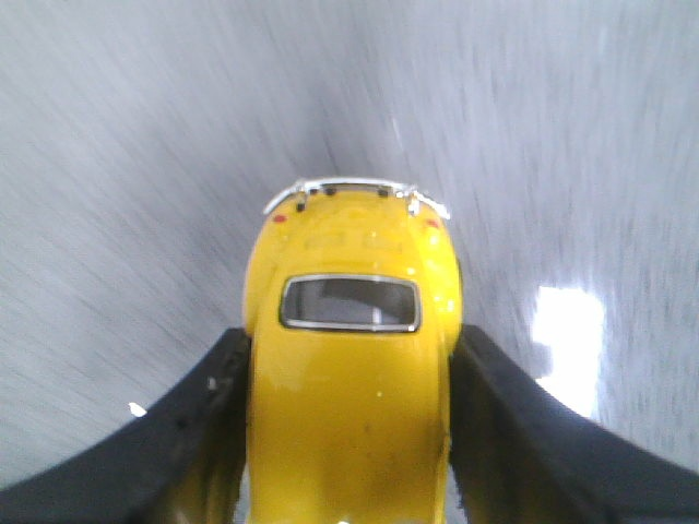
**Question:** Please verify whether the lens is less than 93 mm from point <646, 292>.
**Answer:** no

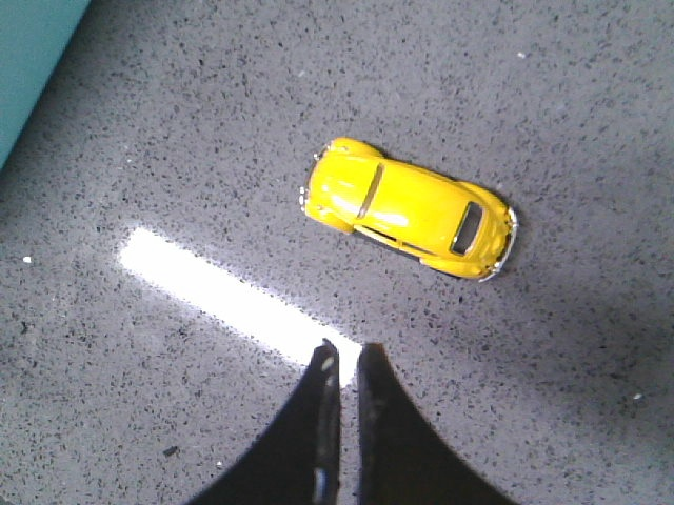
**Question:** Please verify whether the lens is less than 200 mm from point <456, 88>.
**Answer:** no

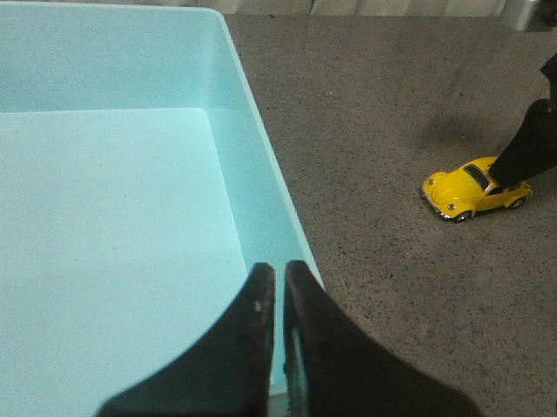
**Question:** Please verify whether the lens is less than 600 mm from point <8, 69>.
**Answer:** yes

